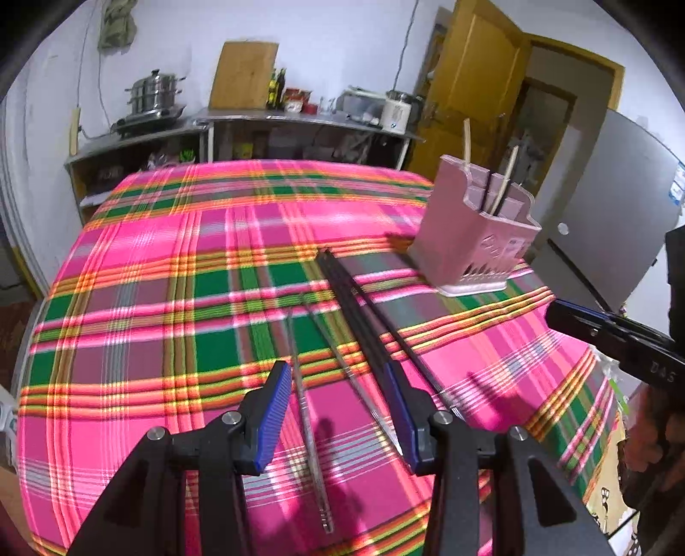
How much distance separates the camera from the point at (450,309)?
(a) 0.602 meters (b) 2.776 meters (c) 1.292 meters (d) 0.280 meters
(d) 0.280 meters
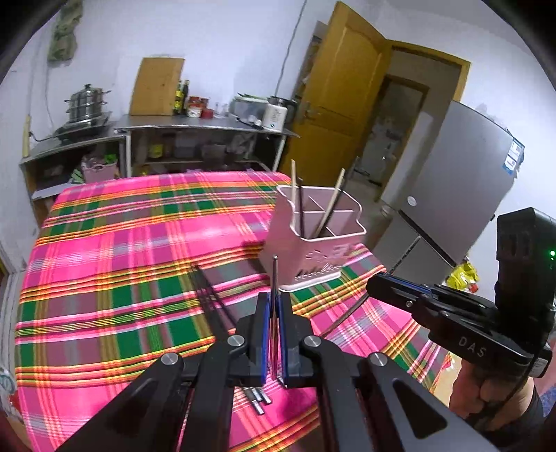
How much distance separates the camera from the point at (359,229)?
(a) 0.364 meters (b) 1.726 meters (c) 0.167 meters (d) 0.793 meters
(a) 0.364 meters
